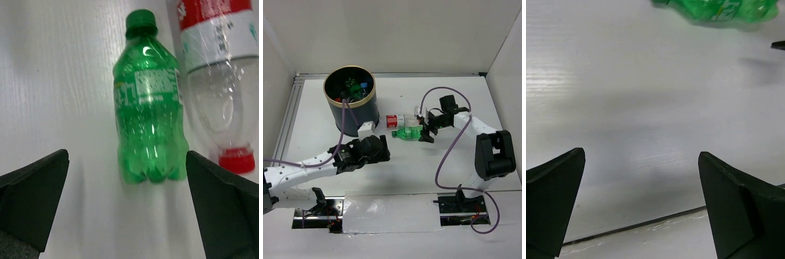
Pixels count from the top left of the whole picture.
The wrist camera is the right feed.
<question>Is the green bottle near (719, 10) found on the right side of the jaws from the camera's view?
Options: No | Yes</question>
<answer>Yes</answer>
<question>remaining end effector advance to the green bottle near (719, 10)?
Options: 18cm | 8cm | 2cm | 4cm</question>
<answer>18cm</answer>
